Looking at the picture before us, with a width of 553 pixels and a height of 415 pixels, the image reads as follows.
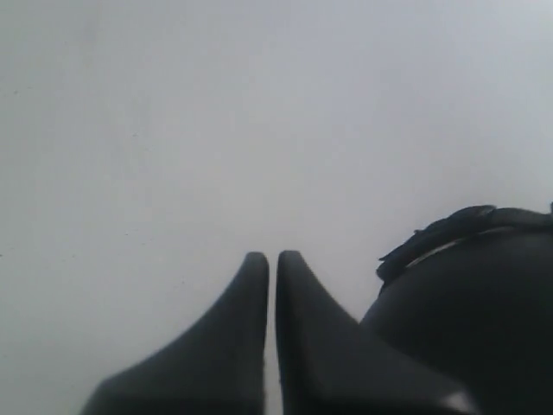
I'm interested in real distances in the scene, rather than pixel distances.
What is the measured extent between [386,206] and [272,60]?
0.945ft

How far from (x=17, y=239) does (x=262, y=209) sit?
313 millimetres

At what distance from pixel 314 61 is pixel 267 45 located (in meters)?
0.072

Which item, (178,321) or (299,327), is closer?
(299,327)

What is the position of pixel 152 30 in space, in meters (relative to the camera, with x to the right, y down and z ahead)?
(-0.171, -0.221, 0.600)

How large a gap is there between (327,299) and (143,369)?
0.131 ft

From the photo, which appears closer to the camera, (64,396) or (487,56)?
(64,396)

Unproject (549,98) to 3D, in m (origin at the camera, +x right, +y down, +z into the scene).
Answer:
(0.461, -0.151, 0.722)

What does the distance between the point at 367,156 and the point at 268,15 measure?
0.844 feet

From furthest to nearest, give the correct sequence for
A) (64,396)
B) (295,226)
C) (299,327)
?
(295,226) > (64,396) > (299,327)

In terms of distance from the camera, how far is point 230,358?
6.4 centimetres

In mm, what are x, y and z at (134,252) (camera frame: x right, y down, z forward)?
(-185, 84, 565)

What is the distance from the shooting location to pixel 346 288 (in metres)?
0.670

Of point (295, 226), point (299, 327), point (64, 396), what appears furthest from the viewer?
point (295, 226)

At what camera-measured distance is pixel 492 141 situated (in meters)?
0.716

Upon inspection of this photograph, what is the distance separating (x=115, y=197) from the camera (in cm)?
56.5

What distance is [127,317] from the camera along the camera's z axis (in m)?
0.557

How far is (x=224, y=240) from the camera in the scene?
1.995 feet

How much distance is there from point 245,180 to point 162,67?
0.642 feet

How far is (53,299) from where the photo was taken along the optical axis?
0.523 m

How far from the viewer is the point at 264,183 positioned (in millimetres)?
624

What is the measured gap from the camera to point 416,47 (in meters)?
0.651
